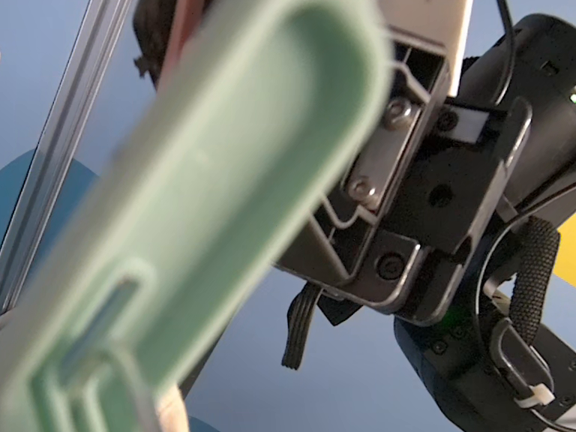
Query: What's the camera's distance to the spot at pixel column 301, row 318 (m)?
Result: 0.215m
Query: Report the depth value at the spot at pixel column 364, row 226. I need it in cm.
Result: 15.8cm
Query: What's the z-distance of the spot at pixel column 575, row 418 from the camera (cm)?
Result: 24.9cm
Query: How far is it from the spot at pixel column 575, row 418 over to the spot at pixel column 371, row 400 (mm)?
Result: 457mm
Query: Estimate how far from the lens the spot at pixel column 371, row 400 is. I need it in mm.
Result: 681mm
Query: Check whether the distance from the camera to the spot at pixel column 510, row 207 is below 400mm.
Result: yep
